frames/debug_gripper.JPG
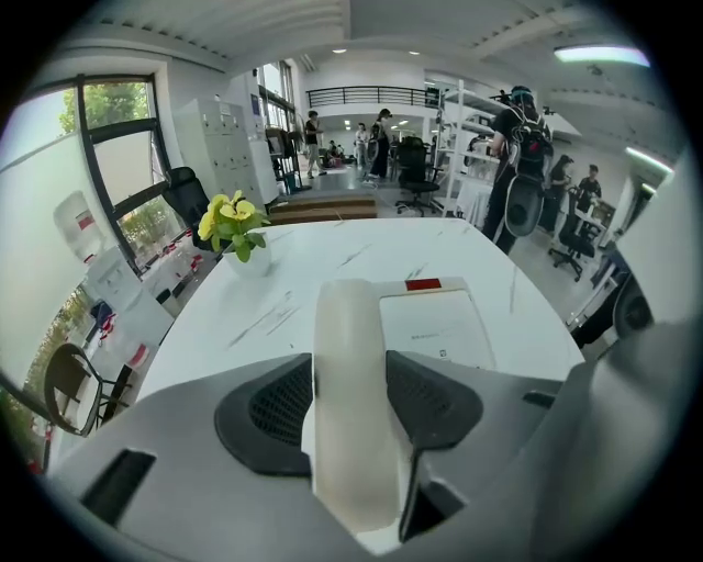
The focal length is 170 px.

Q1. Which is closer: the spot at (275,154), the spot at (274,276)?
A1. The spot at (274,276).

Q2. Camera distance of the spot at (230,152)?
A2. 1.45 metres.

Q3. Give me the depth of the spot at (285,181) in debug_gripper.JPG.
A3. 3.11 metres.

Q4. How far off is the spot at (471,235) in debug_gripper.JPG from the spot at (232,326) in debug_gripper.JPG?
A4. 0.57 metres.

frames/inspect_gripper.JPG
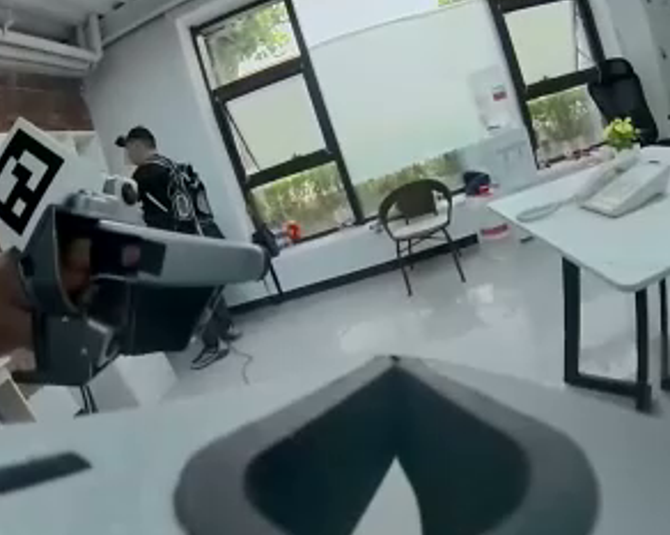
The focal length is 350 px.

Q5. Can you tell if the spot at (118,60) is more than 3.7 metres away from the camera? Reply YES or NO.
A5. NO.

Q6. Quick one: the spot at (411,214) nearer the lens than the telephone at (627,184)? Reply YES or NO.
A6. NO.

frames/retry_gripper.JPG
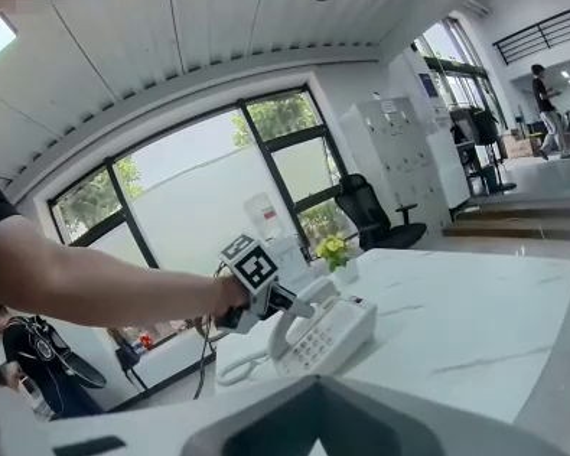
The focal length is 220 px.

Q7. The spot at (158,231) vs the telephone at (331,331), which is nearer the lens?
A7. The telephone at (331,331).

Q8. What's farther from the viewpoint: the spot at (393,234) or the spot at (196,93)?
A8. The spot at (196,93).

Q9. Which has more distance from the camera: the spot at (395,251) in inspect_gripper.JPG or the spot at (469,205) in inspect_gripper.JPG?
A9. The spot at (395,251) in inspect_gripper.JPG.

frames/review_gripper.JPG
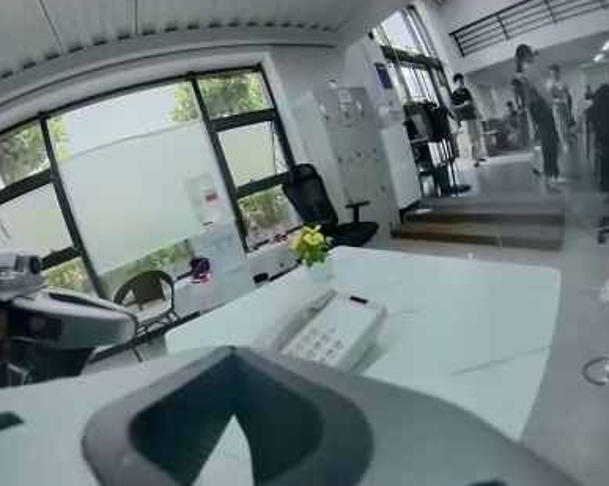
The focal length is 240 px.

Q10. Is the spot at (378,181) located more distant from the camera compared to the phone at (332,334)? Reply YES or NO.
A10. YES.

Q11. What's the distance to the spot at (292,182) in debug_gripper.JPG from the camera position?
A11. 3.15 metres.

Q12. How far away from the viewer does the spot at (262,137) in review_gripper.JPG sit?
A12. 2.76 metres.

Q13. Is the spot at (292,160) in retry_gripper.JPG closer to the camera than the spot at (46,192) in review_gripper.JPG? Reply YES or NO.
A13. NO.

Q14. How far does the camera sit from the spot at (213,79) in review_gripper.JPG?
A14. 2.32 metres.

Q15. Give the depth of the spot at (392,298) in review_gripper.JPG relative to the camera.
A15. 0.53 metres.

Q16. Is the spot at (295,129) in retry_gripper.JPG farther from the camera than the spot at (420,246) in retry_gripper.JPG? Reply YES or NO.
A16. YES.

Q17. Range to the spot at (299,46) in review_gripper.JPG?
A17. 2.59 metres.

